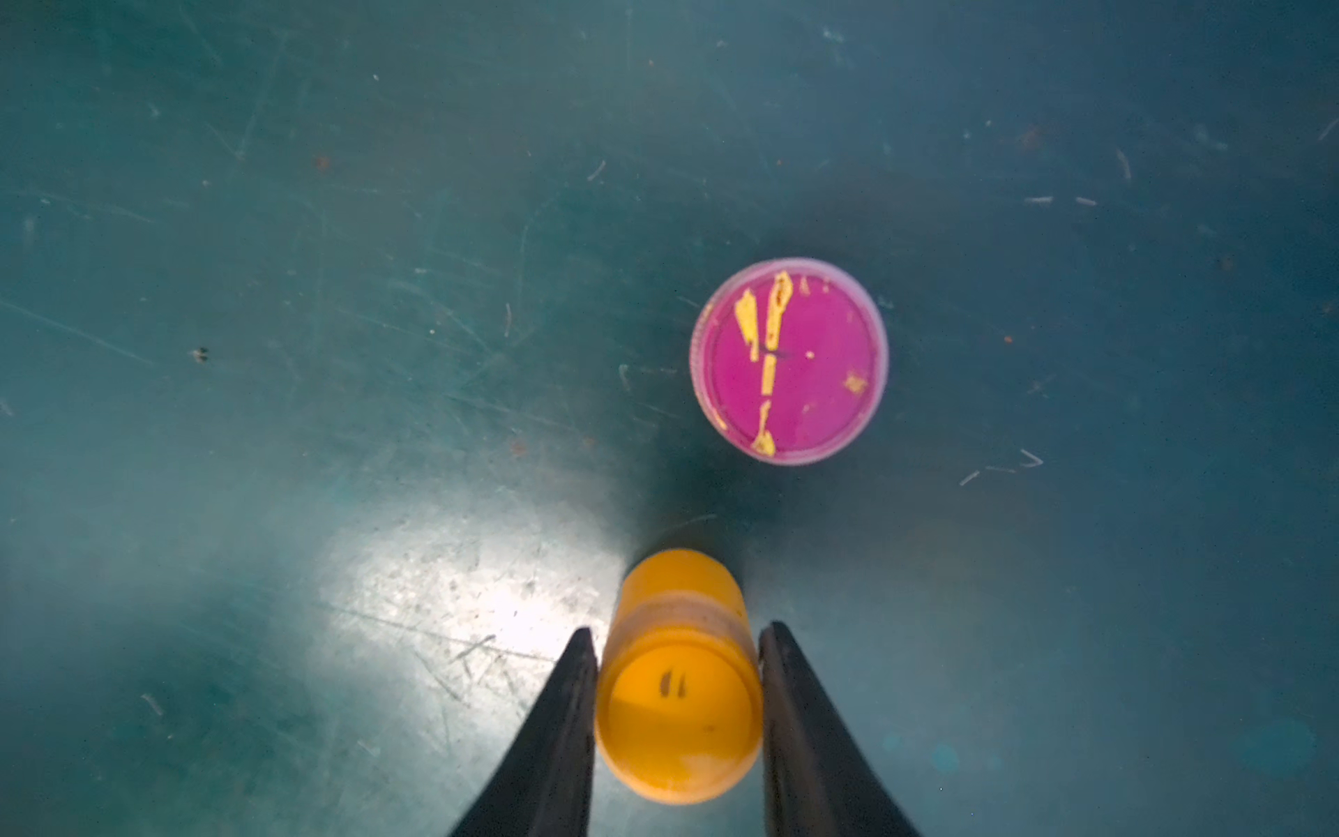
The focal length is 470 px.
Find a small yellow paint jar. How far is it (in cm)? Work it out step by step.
Location: (681, 687)
Endpoints: (599, 677), (759, 677)
Apparent span = 759 - 599 = 160 px
True span: about 2.8 cm
Distance from the camera = focal length * true span / apparent span = 470 * 2.8 / 160 = 8.2 cm
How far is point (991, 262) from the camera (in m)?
0.12
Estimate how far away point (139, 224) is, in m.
0.11
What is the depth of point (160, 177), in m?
0.11
